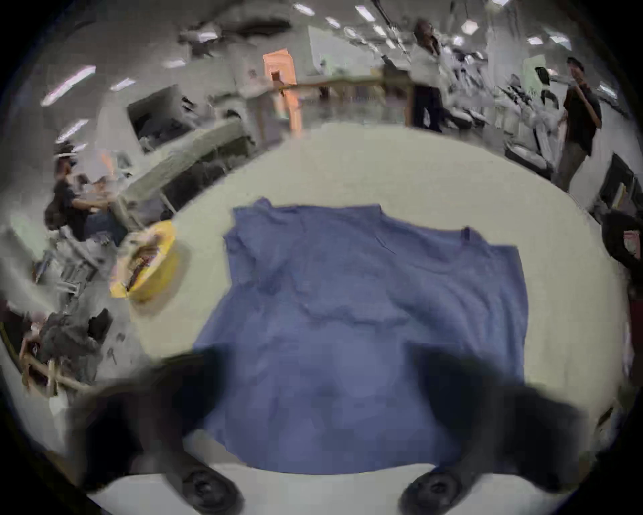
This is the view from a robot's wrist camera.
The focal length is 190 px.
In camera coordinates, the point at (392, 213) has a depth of 31.4 centimetres.
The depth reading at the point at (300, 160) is 52.7 centimetres.
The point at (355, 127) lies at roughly 74.6 centimetres from the camera.
